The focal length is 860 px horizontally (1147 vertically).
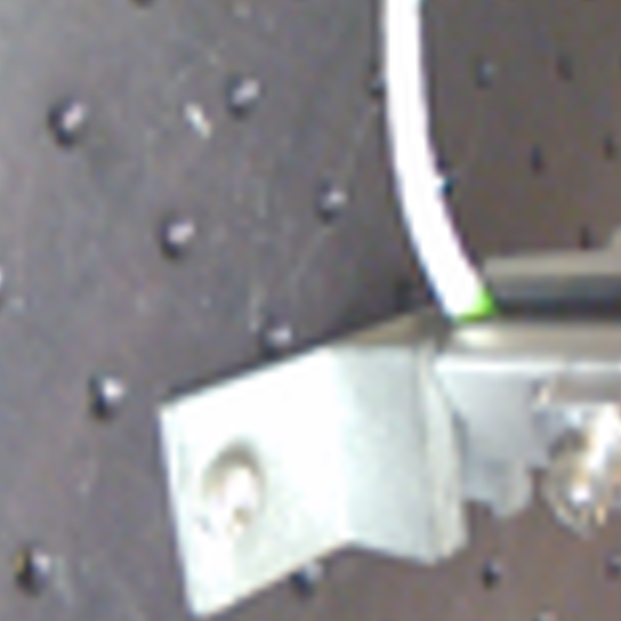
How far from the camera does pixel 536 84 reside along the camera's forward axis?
211mm

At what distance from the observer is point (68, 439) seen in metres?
0.135

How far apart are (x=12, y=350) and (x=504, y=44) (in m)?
0.131

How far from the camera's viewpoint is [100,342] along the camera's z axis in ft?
0.456

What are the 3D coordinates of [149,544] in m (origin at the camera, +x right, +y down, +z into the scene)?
(-0.028, 0.030, 0.143)

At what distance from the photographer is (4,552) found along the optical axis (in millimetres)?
127

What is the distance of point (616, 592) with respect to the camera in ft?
0.746

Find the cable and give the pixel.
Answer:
(407, 84)

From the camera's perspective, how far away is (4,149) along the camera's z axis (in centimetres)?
13.0

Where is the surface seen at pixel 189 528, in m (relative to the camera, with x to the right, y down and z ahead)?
(-0.021, 0.028, 0.145)

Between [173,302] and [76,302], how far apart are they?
18mm

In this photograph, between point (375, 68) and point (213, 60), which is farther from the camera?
point (375, 68)

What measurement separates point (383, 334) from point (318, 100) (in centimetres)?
3.7

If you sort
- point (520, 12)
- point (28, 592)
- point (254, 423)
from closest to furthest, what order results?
point (28, 592) < point (254, 423) < point (520, 12)

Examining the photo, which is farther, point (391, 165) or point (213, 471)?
point (391, 165)

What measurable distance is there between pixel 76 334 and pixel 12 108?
0.097 ft

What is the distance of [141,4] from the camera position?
0.147 metres

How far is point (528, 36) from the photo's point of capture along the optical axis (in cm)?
21.0

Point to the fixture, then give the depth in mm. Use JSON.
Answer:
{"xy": [334, 463], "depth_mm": 162}
